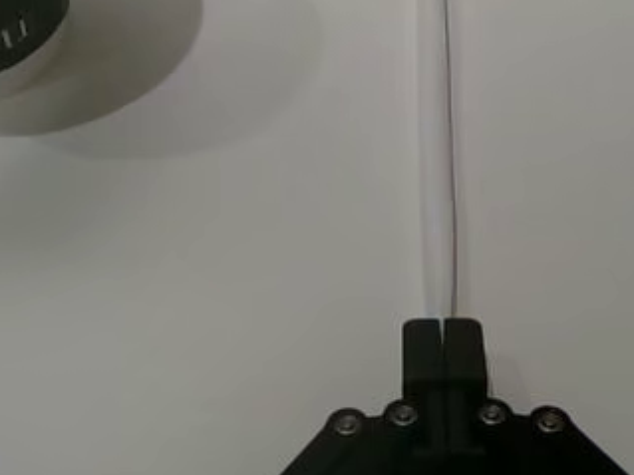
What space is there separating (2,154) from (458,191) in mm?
120

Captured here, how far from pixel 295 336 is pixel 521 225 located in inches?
2.61

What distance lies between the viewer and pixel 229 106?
0.221 m

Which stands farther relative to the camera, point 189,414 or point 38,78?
point 38,78

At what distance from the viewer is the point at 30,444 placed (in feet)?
0.569

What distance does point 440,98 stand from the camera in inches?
8.75

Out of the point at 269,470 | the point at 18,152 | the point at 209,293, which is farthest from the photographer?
the point at 18,152

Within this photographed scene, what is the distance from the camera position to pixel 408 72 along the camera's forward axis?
229 mm

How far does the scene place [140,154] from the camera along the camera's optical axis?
212 millimetres

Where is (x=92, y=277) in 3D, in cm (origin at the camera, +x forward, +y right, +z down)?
(19.4, -5.3, 0.9)

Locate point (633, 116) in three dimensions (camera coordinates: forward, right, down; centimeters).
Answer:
(22.2, 9.4, -3.6)

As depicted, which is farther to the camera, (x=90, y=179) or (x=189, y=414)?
(x=90, y=179)

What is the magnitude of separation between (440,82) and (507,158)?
0.031 metres

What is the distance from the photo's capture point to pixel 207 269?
19.5 cm

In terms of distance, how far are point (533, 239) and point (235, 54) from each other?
0.336 ft

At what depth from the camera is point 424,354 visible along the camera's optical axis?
0.523 feet

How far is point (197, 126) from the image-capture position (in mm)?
217

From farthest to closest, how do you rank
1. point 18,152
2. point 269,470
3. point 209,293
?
point 18,152, point 209,293, point 269,470

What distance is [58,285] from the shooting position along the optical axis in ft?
0.632

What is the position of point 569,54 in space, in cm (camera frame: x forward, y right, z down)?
(23.4, 7.9, -5.7)

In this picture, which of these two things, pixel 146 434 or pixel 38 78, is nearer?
pixel 146 434

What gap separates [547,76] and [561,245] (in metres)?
0.060

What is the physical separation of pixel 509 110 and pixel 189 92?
0.303 ft
